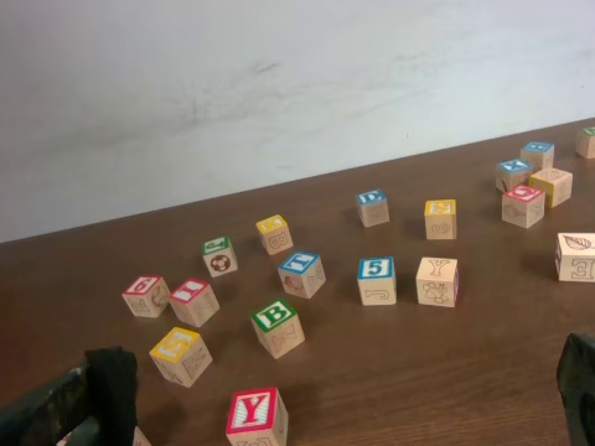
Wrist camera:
1. Suppose the blue-lettered cube at 377,268 gets towed away from the green block at 278,311. Which side of the blue-lettered cube at 377,268 is at the back, right or left?
Left
2. Suppose the blue-lettered cube at 377,268 stays put and the green block at 278,311 gets nudged toward it. Seen from the camera, does the green block at 278,311 slide right or left?
Right
